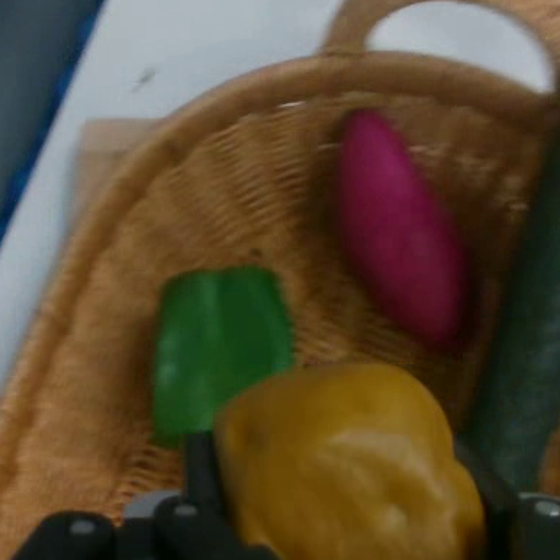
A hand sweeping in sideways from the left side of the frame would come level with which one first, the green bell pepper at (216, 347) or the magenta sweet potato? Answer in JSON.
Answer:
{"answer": "the green bell pepper"}
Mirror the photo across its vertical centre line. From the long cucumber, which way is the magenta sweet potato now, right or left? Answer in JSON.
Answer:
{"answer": "right"}
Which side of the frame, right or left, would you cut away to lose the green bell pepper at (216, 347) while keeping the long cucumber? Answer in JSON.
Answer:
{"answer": "left"}
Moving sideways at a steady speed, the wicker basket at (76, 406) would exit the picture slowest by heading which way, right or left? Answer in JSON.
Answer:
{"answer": "right"}
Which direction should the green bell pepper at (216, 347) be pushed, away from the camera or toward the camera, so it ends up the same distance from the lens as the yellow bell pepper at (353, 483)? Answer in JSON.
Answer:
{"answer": "toward the camera"}
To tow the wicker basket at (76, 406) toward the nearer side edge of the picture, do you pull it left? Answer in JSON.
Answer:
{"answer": "yes"}
